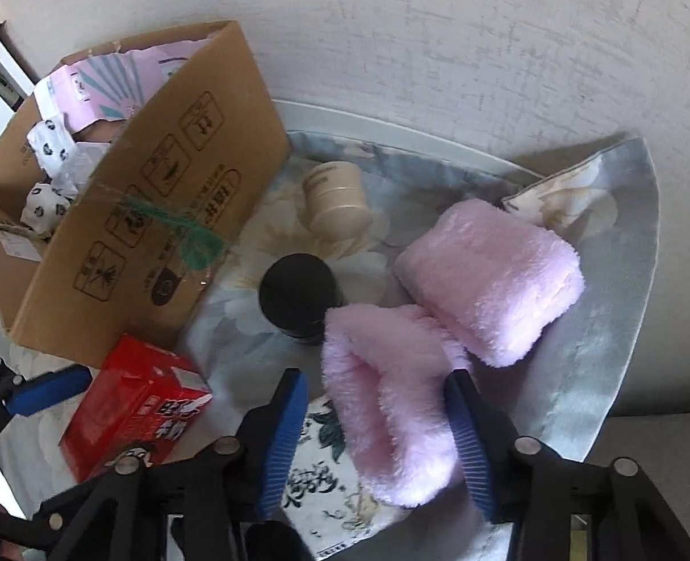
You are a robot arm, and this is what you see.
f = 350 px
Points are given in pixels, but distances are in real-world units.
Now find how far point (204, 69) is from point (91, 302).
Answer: 10.7 centimetres
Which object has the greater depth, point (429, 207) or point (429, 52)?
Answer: point (429, 207)
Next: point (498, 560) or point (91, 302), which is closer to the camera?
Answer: point (498, 560)
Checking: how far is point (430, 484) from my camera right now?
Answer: 10.0 centimetres
